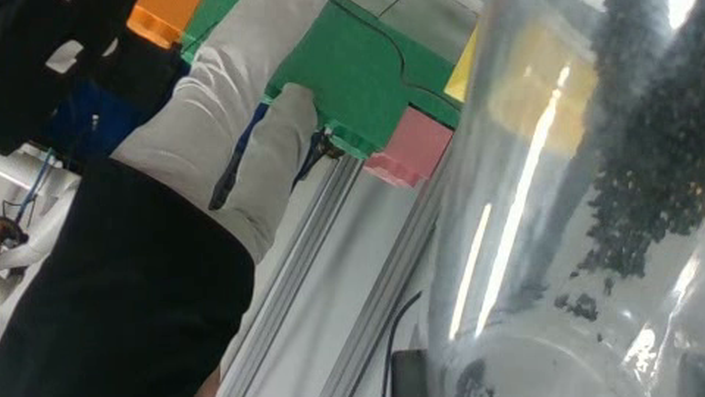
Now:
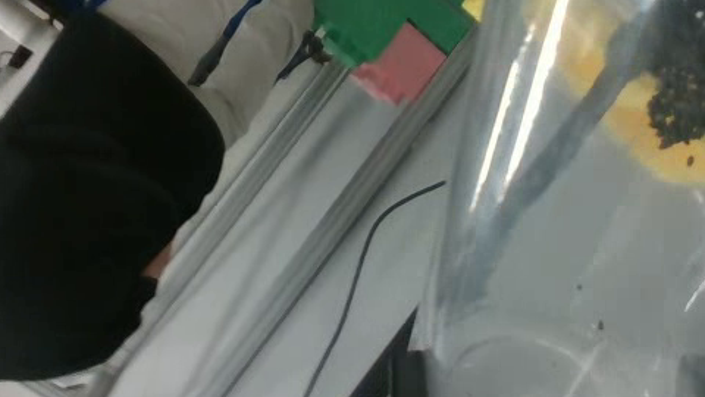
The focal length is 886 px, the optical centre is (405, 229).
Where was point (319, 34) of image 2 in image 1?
[327, 132]
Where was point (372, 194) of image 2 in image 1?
[405, 279]
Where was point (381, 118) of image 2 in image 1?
[400, 202]
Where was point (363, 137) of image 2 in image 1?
[387, 223]
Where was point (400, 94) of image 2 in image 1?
[414, 176]
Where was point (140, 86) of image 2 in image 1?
[159, 221]
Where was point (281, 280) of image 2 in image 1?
[331, 380]
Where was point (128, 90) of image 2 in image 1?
[149, 227]
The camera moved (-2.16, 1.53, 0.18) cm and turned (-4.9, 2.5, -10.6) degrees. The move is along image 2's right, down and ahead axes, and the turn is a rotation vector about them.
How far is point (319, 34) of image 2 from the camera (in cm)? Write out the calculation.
Same point in image 1: (327, 132)
Lens distortion: small
Corrected for the turn = (327, 132) rotated by (4.9, -2.5, 10.6) degrees = (313, 38)
Shift in x = 313 - 319 = -6 px, too small to triangulate
Estimated depth ≈ 249.2 cm
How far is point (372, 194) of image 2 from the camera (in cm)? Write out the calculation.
Same point in image 1: (405, 279)
Lens distortion: small
Corrected for the turn = (405, 279) rotated by (4.9, -2.5, 10.6) degrees = (364, 199)
Shift in x = 364 - 372 = -8 px, too small to triangulate
Estimated depth ≈ 244.1 cm
